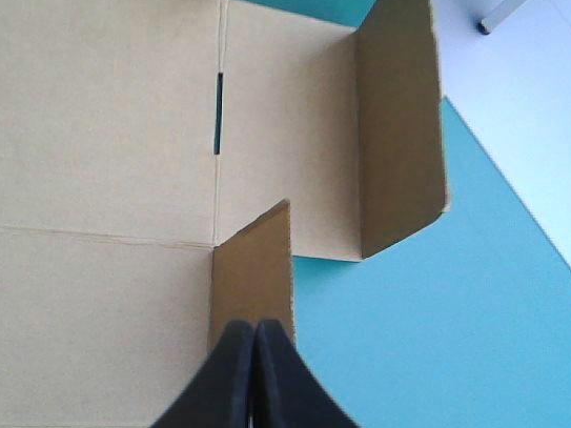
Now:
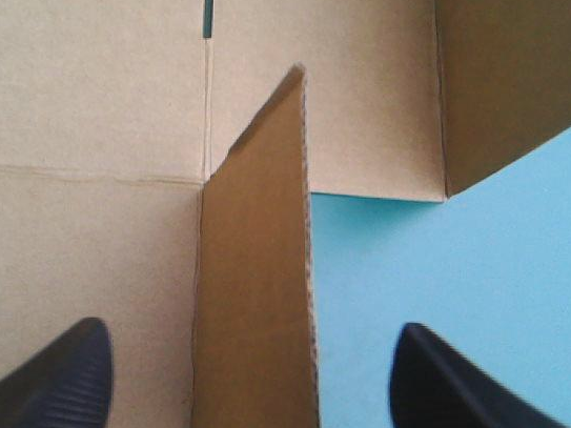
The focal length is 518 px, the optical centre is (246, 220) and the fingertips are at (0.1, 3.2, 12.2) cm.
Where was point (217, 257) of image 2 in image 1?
[227, 293]
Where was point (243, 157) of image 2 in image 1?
[249, 237]
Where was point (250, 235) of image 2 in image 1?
[254, 281]
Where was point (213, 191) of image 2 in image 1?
[223, 254]
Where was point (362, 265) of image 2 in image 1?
[309, 301]
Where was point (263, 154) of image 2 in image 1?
[263, 238]
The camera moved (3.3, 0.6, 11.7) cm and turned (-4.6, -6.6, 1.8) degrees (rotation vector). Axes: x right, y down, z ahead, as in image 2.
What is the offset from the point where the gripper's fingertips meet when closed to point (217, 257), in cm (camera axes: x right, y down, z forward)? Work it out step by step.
Same point in image 1: (227, 293)
Lens distortion: small
Corrected for the turn = (227, 293) rotated by (4.6, 6.6, -1.8) degrees = (288, 251)
Disparity in x = 288 − 217 = 71 px
Pixels from centre = 288 − 246 = 42 px
Depth = (focal length × move right − pixels from centre × move ahead) / disparity = (518 × 3.3 − 42 × 11.7) / 71 = (1709.4 − 491.4) / 71 = 1218 / 71 = 17.2 cm
Right of the camera = (x − centre x) × depth / focal length = (217 − 246) × 17.2 / 518 = -1.0 cm
Down from the camera = (y − centre y) × depth / focal length = (257 − 220) × 17.2 / 518 = 1.2 cm
From the fingertips = (right, down, depth) − fingertips = (-1.0, 1.2, 17.2) − (0.1, 3.2, 12.2) = (-1.1, -2.0, 5.0) cm
Is that point where the fingertips would close? no
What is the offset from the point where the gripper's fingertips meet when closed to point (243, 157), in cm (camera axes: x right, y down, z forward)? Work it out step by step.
Same point in image 1: (249, 237)
Lens distortion: small
Corrected for the turn = (249, 237) rotated by (4.6, 6.6, -1.8) degrees = (309, 194)
Disparity in x = 309 − 243 = 66 px
Pixels from centre = 309 − 246 = 63 px
Depth = (focal length × move right − pixels from centre × move ahead) / disparity = (518 × 3.3 − 63 × 11.7) / 66 = (1709.4 − 737.1) / 66 = 972.3 / 66 = 14.7 cm
Right of the camera = (x − centre x) × depth / focal length = (243 − 246) × 14.7 / 518 = -0.1 cm
Down from the camera = (y − centre y) × depth / focal length = (157 − 220) × 14.7 / 518 = -1.8 cm
From the fingertips = (right, down, depth) − fingertips = (-0.1, -1.8, 14.7) − (0.1, 3.2, 12.2) = (-0.2, -5.0, 2.5) cm
Is that point where the fingertips would close? no
